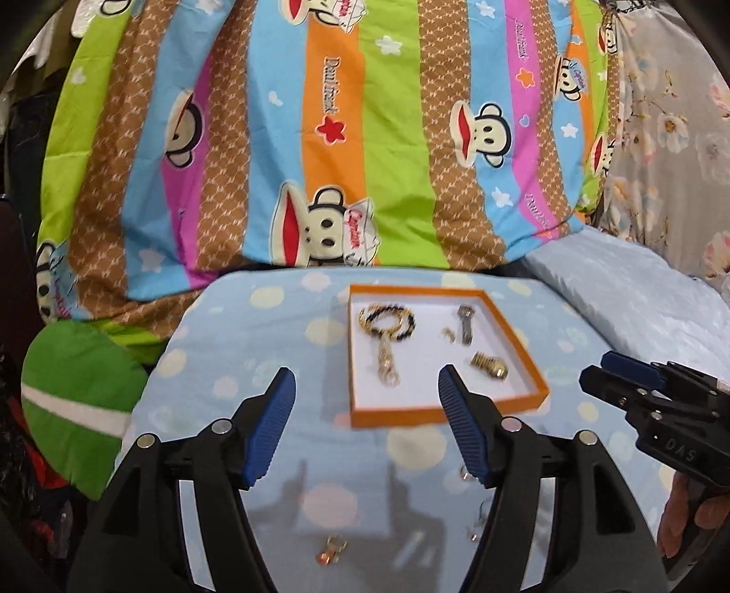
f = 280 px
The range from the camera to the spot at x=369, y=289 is 15.5 in.
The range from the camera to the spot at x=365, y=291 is 15.6 in.
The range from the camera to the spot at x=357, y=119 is 20.6 in.
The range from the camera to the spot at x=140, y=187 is 13.9 in.
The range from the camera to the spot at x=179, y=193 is 18.8 in.
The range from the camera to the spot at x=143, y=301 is 16.8 in.
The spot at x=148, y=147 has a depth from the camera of 12.9 in.
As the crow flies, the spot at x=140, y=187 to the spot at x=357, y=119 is 18.1 in.
